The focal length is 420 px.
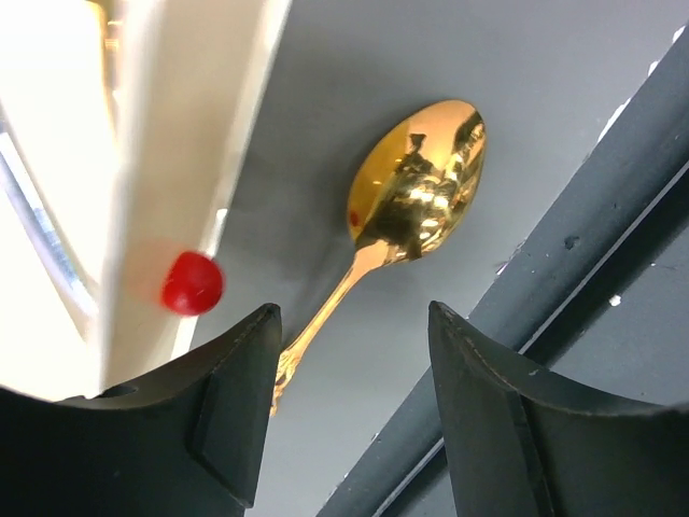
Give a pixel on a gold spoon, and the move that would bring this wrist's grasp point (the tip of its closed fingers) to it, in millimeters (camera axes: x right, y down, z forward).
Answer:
(420,189), offset (20, -40, -24)

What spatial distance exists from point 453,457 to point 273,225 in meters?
0.093

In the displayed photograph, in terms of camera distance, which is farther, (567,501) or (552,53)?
(552,53)

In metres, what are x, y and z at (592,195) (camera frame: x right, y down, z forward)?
(0.079, -0.021, 0.136)

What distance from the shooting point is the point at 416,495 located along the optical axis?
9.01 inches

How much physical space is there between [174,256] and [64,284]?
0.257 feet

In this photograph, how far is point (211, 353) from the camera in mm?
97

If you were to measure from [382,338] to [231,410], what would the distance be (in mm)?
88

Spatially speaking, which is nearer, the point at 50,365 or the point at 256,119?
the point at 256,119

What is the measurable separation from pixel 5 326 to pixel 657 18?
259 millimetres

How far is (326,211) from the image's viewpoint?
0.146m

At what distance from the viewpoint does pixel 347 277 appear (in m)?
0.146

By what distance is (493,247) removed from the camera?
146 millimetres

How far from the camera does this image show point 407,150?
124 mm

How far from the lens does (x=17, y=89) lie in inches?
5.10

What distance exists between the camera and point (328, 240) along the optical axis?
0.151 meters

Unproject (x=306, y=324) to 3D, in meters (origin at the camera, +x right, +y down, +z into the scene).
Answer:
(-0.018, 0.027, 0.171)
